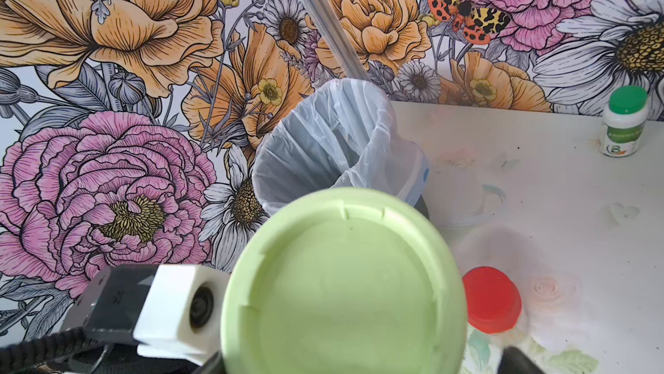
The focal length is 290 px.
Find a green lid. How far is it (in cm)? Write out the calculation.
Pixel: (343, 317)
Endpoints: (222, 314), (466, 314)
Apparent size = 466 - 222 = 244 px
True size ≈ 7.4 cm
Distance = focal length * true size / apparent size = 290 * 7.4 / 244 = 8.8 cm
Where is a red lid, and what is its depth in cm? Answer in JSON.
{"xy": [492, 295], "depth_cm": 34.2}
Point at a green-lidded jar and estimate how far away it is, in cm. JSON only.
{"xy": [627, 110], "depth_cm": 40.7}
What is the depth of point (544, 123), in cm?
57.3
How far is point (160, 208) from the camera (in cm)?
58.0
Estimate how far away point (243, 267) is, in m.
0.093
